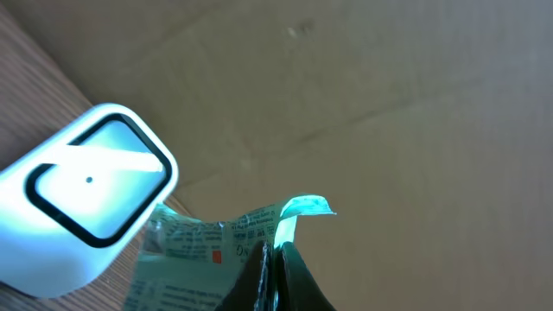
Question: Depth-wise, the white barcode scanner at pixel x=86, y=199 or the spot at x=181, y=126: which comes first?
Answer: the white barcode scanner at pixel x=86, y=199

Question: Which is further off, the spot at x=397, y=164 or the spot at x=416, y=263?
Answer: the spot at x=416, y=263

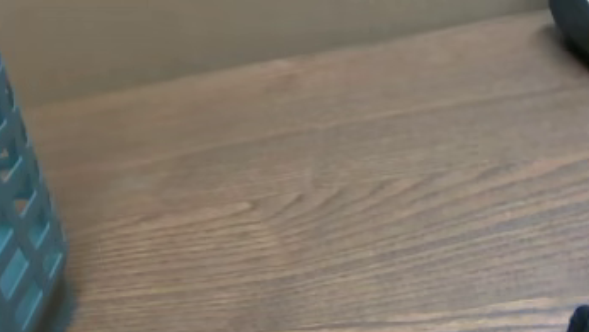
Question: Depth-wise, the spot at x=16, y=273 or the spot at x=535, y=143: which comes first?
Answer: the spot at x=16, y=273

Question: Which is further off, the spot at x=264, y=211 or the spot at x=416, y=87?
Answer: the spot at x=416, y=87

